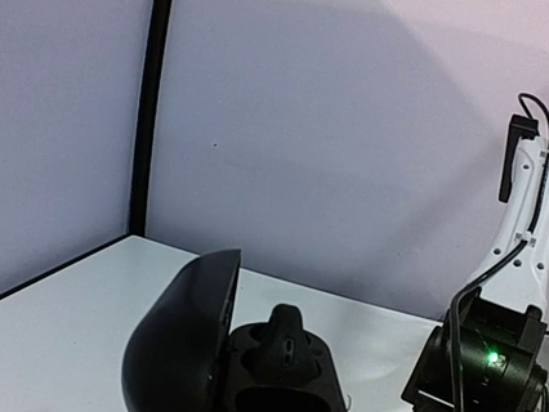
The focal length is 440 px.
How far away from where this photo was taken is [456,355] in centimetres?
24.6

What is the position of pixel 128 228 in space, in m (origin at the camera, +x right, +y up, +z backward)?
(-0.351, -0.055, -1.024)

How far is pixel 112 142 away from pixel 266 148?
0.325m

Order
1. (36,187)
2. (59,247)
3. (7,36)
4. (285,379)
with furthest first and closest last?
1. (59,247)
2. (36,187)
3. (7,36)
4. (285,379)

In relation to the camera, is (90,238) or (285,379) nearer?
(285,379)

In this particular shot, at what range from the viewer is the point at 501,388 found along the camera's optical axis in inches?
9.03

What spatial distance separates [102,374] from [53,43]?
53.1 cm

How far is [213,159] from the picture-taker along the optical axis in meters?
0.946

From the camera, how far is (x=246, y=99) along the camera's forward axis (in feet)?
2.923

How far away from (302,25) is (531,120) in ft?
1.839

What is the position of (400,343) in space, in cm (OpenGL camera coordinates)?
(21.3, -23.0, -70.2)

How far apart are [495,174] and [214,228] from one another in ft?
1.974

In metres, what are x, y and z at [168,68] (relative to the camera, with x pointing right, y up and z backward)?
(-0.236, 0.307, -0.936)

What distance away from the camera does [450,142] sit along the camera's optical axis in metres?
0.783

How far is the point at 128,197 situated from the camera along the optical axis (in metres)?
0.992

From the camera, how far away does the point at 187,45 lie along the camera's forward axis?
2.977ft

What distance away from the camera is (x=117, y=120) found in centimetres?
88.5

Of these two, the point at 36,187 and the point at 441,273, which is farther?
the point at 441,273

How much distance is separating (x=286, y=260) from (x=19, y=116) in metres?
0.597

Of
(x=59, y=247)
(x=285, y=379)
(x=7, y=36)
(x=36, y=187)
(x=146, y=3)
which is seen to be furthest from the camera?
(x=146, y=3)

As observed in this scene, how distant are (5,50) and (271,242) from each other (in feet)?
2.090

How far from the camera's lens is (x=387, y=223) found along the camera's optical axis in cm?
85.5

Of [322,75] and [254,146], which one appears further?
[254,146]
